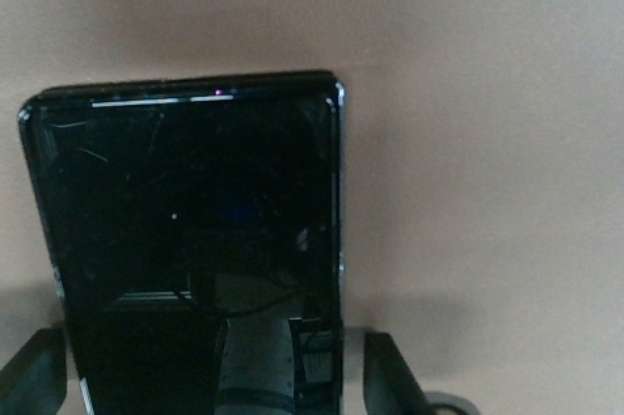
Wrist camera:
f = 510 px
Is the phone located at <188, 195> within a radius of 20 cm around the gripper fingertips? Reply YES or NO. YES
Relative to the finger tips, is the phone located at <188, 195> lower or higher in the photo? higher
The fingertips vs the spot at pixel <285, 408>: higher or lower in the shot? higher
